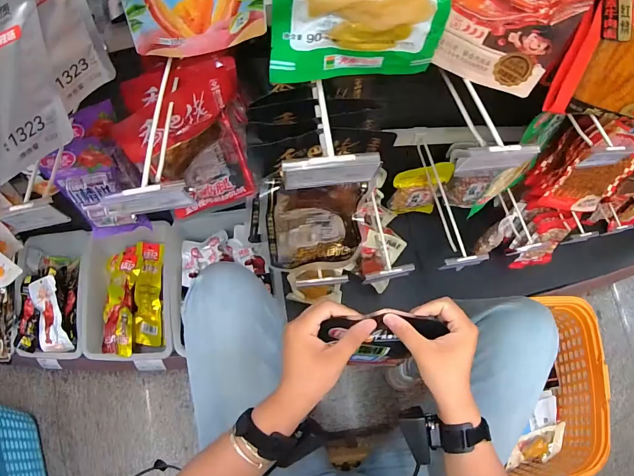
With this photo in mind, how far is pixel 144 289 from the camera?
0.82 m

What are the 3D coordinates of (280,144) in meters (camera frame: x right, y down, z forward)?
(-0.040, -0.095, 0.382)

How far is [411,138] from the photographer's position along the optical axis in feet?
2.38

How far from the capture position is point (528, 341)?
17.81 inches

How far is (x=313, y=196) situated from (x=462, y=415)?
0.29 metres

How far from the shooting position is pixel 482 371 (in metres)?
0.47

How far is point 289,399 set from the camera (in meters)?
0.35

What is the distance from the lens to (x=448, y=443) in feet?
1.14

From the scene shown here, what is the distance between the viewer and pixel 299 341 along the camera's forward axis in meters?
0.37

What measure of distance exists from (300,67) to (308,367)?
0.910 ft

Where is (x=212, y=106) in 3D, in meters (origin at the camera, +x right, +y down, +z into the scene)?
(-0.132, -0.156, 0.432)

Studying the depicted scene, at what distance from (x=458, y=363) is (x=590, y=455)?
2.043 feet

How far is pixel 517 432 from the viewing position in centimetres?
42.8

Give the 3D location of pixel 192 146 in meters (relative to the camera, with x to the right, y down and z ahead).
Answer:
(-0.160, -0.112, 0.451)

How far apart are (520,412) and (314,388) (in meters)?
0.30

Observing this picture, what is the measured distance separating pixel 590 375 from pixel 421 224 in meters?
0.60

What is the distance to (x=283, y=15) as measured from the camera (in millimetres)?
269
